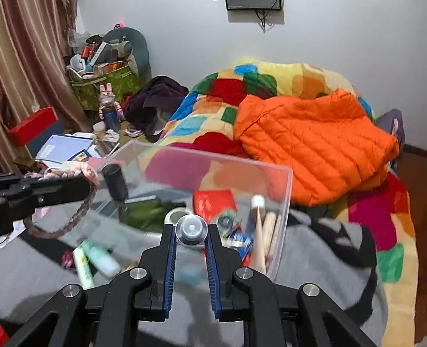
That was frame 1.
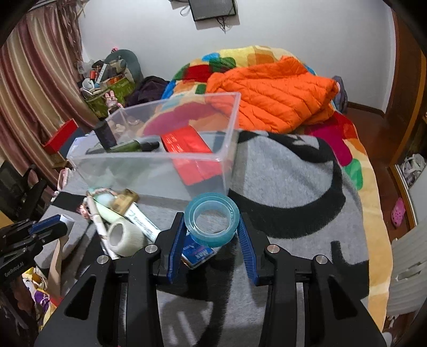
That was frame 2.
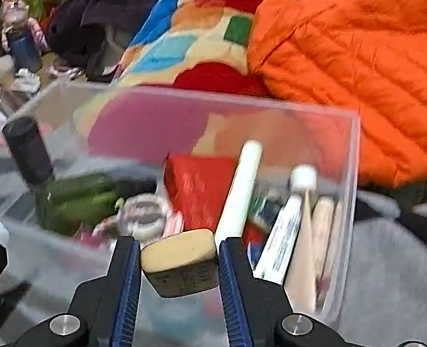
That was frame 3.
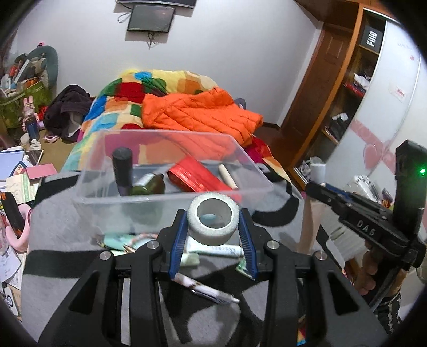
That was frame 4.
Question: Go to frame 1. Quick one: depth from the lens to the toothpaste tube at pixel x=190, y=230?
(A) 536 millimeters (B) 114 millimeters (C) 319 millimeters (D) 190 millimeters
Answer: (B)

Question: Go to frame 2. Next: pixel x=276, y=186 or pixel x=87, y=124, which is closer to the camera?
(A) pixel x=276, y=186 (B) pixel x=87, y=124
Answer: (A)

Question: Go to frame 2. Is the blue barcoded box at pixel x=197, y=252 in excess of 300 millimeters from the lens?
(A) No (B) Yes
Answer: (A)

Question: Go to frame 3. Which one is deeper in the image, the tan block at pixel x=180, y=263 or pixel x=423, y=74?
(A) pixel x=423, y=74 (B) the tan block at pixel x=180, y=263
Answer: (A)

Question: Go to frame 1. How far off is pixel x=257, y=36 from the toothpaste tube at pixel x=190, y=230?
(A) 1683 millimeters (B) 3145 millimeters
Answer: (A)

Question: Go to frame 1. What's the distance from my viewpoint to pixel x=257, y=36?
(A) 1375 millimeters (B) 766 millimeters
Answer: (A)

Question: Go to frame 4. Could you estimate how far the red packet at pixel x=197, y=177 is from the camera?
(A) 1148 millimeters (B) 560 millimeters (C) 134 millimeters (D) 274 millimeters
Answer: (D)

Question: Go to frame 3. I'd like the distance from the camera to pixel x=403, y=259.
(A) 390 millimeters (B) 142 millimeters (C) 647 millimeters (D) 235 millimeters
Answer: (D)

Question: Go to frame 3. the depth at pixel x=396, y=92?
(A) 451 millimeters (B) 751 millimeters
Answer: (A)

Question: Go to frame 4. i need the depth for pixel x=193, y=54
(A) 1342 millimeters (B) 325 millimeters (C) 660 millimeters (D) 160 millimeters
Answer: (A)

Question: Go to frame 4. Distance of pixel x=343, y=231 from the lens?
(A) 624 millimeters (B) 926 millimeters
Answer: (A)

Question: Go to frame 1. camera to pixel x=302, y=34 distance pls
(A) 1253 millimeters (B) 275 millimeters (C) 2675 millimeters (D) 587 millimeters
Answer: (A)

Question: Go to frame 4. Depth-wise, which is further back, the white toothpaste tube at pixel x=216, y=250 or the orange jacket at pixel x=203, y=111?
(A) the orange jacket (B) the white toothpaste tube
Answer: (A)

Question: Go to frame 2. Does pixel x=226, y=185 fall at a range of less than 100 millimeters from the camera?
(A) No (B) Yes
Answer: (A)

